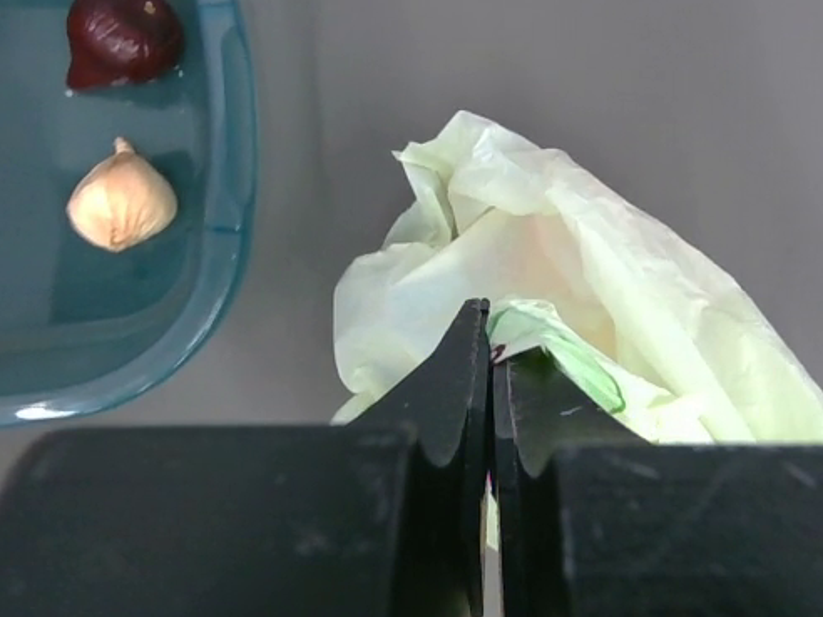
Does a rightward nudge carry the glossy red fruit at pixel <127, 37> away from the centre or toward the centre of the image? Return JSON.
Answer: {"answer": "toward the centre"}
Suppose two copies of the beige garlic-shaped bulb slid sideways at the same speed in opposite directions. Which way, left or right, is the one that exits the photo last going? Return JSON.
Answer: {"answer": "right"}
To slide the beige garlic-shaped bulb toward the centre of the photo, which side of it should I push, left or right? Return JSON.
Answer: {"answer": "left"}
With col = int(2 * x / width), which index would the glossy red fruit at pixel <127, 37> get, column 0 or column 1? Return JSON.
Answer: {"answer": "column 0"}
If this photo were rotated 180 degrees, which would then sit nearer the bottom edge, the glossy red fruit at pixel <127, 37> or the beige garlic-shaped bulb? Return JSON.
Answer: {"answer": "the glossy red fruit"}
